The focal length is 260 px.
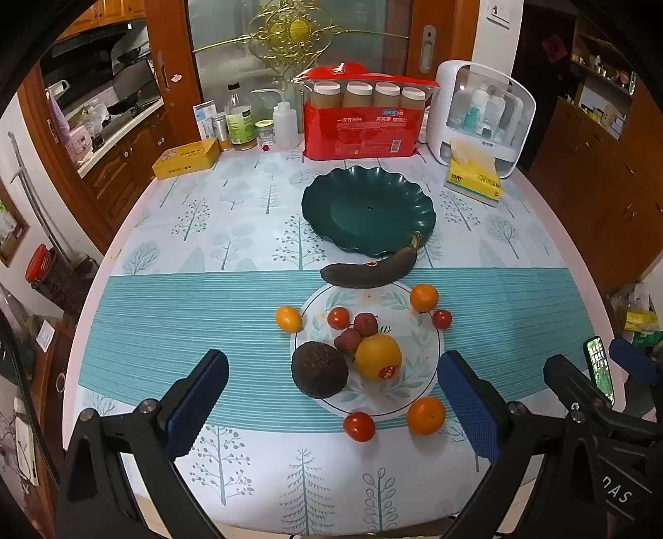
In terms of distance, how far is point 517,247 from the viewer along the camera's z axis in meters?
0.42

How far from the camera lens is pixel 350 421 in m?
0.24

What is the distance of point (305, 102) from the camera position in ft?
1.43

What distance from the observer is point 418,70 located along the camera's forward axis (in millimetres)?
502

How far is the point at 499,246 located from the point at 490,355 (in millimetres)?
233

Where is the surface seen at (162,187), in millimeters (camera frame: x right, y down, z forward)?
(-441, -247, 532)

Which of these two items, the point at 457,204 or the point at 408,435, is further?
the point at 457,204

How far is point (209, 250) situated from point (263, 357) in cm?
21.8

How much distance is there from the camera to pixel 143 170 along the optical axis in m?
1.28

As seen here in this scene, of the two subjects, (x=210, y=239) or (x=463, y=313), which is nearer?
(x=463, y=313)

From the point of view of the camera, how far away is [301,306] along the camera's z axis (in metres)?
0.35

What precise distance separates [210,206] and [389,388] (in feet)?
1.54

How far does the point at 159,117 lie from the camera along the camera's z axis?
1.31m

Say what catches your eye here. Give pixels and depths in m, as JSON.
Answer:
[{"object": "bench", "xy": [137, 315], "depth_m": 0.330}, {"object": "avocado", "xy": [319, 369], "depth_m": 0.242}, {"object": "large orange", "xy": [378, 358], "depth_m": 0.260}, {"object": "green scalloped plate", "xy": [369, 212], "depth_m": 0.445}]

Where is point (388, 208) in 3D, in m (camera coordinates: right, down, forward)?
(0.109, -0.134, 0.450)

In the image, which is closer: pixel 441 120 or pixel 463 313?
pixel 463 313

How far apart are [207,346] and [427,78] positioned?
2.721 ft

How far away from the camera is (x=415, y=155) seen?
59.1 centimetres
